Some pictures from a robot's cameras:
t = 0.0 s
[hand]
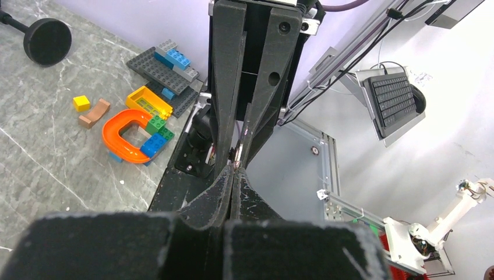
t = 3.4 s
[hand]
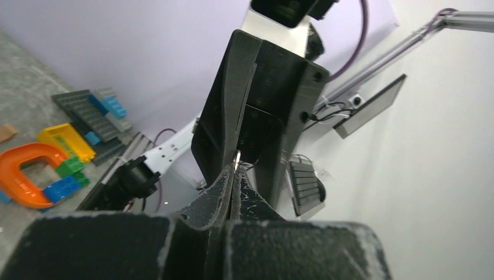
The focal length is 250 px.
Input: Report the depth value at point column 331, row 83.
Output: 820 millimeters
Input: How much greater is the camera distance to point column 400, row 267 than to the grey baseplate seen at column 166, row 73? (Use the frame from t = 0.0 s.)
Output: 113 millimeters
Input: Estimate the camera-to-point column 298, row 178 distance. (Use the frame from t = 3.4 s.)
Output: 705 millimeters
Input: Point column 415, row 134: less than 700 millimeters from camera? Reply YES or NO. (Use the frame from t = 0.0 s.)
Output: NO
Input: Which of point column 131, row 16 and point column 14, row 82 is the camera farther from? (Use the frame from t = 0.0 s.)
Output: point column 131, row 16
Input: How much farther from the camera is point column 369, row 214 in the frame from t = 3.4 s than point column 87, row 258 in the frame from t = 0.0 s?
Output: 1252 millimeters
